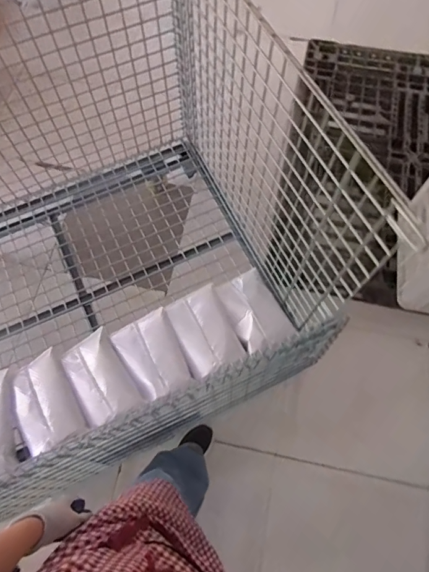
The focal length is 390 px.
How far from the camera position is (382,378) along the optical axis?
1.464 meters

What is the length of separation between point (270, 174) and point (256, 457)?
903mm

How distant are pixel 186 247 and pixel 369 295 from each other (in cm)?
67.5

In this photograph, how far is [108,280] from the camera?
4.482 ft

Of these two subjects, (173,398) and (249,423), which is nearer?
(173,398)

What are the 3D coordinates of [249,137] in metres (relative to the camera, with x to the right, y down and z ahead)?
(0.091, -0.386, 1.031)

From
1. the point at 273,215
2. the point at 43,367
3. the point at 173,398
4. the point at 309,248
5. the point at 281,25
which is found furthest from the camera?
the point at 281,25

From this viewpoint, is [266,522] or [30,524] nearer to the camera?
[30,524]

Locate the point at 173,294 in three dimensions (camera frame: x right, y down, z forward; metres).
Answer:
(-0.143, 0.030, 1.351)

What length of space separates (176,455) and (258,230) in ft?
2.417

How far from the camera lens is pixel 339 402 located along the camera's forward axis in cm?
150.4

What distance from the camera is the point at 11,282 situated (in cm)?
137.4

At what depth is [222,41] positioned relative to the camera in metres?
0.960

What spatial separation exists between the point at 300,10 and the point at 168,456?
92.94 inches

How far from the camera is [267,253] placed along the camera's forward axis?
4.221 ft

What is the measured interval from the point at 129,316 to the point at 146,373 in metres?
0.232

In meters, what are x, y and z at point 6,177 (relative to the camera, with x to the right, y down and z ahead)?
(-0.734, -0.381, 1.379)

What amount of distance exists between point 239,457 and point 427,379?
0.716m

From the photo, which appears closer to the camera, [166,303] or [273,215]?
[273,215]

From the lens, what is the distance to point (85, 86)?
1207 mm

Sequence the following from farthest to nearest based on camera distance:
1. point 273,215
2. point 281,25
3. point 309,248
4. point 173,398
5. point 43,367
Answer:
1. point 281,25
2. point 43,367
3. point 273,215
4. point 309,248
5. point 173,398

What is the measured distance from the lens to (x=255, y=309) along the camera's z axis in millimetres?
1260

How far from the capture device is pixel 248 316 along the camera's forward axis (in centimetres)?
125.4
